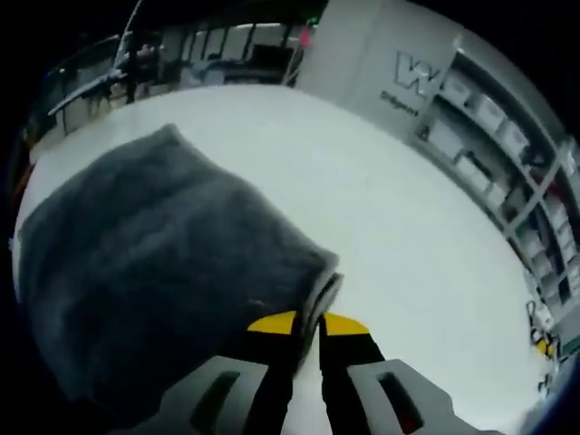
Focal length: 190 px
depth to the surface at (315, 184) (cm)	24.8
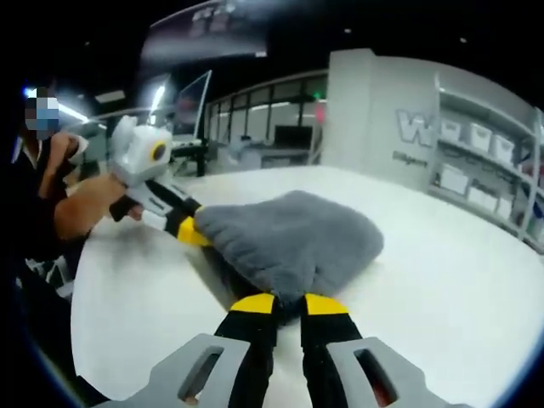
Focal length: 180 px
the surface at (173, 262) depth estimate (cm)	20.0
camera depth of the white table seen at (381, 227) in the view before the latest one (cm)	23.2
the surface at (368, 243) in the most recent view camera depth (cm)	19.6
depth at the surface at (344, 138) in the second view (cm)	243.0
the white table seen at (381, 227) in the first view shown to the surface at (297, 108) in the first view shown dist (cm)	47.3
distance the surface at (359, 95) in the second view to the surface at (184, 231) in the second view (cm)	282.5
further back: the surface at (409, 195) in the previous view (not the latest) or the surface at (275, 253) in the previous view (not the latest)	surface at (409, 195) in the previous view (not the latest)
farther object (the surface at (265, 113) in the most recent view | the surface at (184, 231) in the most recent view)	surface at (265, 113) in the most recent view
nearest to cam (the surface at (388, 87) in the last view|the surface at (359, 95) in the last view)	surface at (388, 87) in the last view
